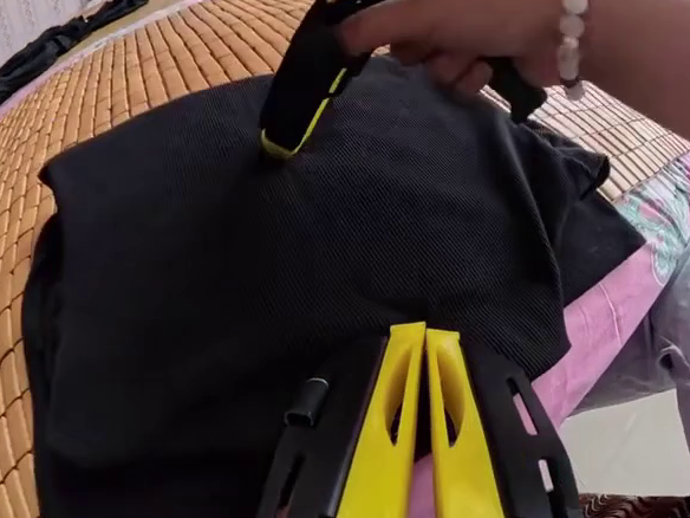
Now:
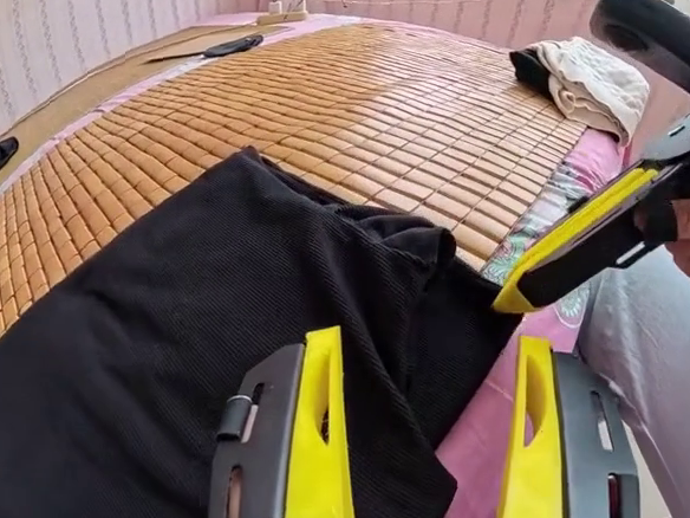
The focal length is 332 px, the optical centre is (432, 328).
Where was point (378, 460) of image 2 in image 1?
[515, 297]
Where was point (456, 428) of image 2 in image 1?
[569, 306]
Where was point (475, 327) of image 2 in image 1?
[600, 237]
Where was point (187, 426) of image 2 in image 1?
[346, 220]
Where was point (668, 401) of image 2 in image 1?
out of view
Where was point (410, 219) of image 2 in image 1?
[566, 142]
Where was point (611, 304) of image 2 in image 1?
out of view
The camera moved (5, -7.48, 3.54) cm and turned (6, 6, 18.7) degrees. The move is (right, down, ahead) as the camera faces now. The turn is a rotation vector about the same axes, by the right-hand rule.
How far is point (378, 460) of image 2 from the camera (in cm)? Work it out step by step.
In image 1: (515, 297)
Lens distortion: too large to triangulate
Estimated depth: about 15.7 cm
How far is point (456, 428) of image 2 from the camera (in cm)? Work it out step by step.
In image 1: (569, 306)
Lens distortion: small
Corrected for the turn = (569, 306) rotated by (-6, -6, -18.7) degrees = (522, 305)
Parallax in y = 305 - 428 = -123 px
Pixels from centre = 305 - 328 = -23 px
Depth = (focal length * move down - pixels from centre * move ahead) / parallax = (332 * (-7.48) - (-23) * 3.54) / (-123) = (-2483.36 - (-81.42)) / (-123) = -2401.94 / (-123) = 19.5 cm
